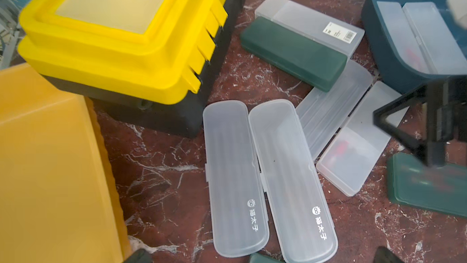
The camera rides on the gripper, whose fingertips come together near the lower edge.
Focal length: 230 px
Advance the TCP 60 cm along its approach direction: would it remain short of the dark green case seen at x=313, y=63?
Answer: No.
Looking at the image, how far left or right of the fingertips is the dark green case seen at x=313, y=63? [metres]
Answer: Right by 0.092 m.
